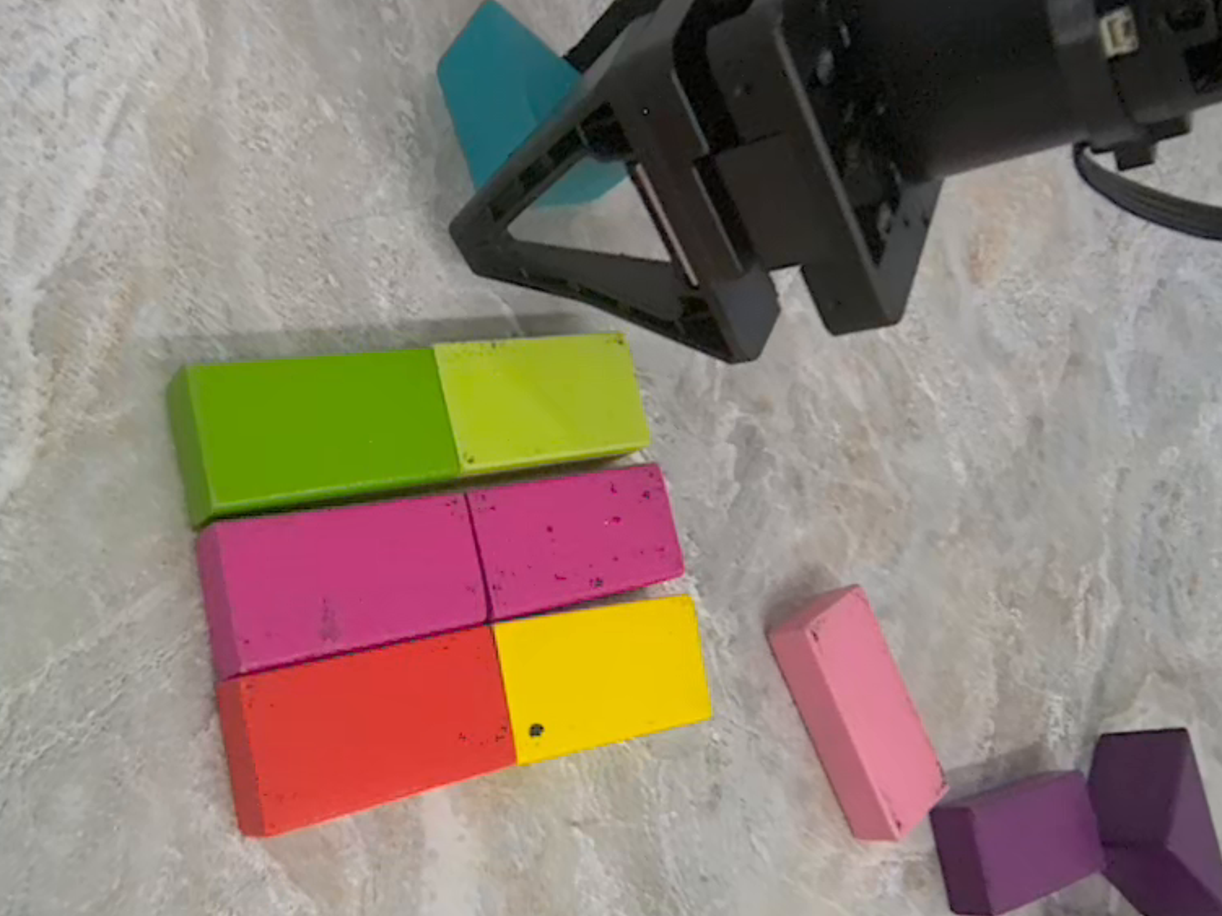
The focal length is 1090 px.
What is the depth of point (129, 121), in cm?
24.5
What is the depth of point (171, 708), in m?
0.22
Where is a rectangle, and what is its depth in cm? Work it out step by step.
Position in the image: (576, 537)
Edge pixels: (562, 478), (589, 600)
Span in pixels = sqrt((589 - 562)^2 + (600 - 478)^2) = 125 px
True span: about 2.8 cm
Distance from the camera = focal length * true span / span in pixels = 1090 * 2.8 / 125 = 24.4 cm
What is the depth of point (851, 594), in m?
0.30
